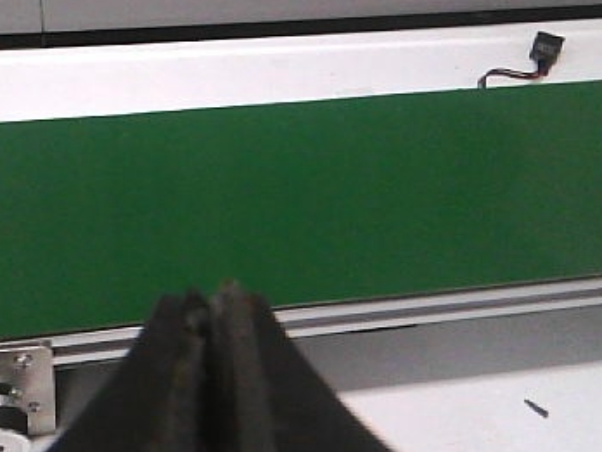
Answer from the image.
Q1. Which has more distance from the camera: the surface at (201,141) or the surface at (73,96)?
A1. surface at (73,96)

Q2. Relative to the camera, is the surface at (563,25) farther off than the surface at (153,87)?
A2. yes

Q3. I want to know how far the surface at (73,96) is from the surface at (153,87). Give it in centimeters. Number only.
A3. 5.8

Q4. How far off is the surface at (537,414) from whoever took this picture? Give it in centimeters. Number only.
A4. 45.4

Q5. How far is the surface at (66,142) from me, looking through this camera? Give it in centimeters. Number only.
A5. 45.0

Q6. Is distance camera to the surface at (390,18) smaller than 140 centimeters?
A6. yes

